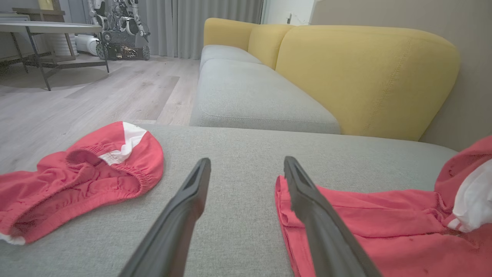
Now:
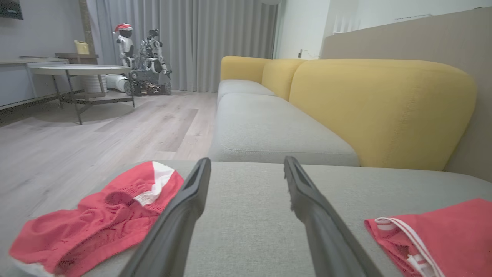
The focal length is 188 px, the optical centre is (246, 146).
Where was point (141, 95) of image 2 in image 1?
[116, 59]
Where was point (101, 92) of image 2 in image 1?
[71, 55]
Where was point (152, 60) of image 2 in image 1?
[127, 20]
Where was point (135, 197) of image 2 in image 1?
[100, 155]
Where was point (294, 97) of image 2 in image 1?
[280, 66]
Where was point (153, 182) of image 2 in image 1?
[123, 143]
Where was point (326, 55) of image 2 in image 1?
[317, 21]
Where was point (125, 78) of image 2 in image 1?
[97, 40]
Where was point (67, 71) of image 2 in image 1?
[27, 28]
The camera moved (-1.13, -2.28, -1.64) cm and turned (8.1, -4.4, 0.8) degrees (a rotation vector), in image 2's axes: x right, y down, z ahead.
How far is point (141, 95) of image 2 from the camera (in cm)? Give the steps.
Same point in image 1: (116, 59)
Lens distortion: small
With the camera's turn undone = (116, 59) rotated by (-8.1, 4.4, -0.8) degrees = (141, 94)
Shift in y = 94 - 95 = -1 px, too small to triangulate
Estimated depth ≈ 289.0 cm
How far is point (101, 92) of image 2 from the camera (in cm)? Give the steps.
Same point in image 1: (71, 55)
Lens distortion: too large to triangulate
Estimated depth ≈ 263.9 cm
